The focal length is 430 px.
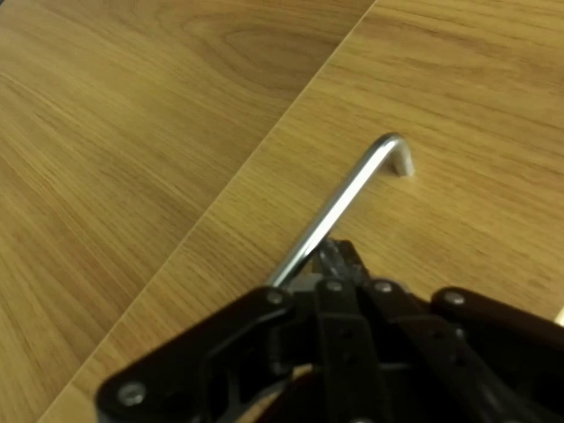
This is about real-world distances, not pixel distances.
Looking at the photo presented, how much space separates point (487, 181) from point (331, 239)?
0.07 m

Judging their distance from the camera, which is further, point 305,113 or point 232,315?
point 305,113

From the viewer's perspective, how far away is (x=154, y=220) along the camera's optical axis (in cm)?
28.1

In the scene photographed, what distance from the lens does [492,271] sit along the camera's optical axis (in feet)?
0.53

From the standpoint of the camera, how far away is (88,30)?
0.44 metres

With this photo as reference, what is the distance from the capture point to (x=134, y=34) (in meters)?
0.39

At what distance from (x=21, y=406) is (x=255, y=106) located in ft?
0.79

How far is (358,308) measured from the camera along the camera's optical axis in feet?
0.38

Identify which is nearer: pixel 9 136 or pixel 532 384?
pixel 532 384

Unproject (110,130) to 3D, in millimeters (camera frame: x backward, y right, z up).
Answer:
(-345, -141, 66)

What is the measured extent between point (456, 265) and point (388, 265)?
25 mm

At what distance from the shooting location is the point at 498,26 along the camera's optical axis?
20.4cm

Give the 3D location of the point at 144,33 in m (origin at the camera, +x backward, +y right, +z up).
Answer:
(-0.386, -0.126, 0.163)

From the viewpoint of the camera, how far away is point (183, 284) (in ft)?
0.70

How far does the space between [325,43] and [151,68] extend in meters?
0.16

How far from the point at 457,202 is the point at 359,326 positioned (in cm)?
9.7

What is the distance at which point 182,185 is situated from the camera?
0.28 metres

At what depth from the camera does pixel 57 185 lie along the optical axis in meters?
0.34

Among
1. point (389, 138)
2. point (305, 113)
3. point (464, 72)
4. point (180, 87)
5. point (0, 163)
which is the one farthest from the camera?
point (0, 163)

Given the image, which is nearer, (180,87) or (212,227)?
(212,227)

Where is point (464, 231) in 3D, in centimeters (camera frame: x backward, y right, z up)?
(-17.2, 7.0, -0.8)

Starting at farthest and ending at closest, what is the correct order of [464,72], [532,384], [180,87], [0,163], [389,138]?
[0,163] → [180,87] → [464,72] → [389,138] → [532,384]

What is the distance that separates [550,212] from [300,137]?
0.370 ft
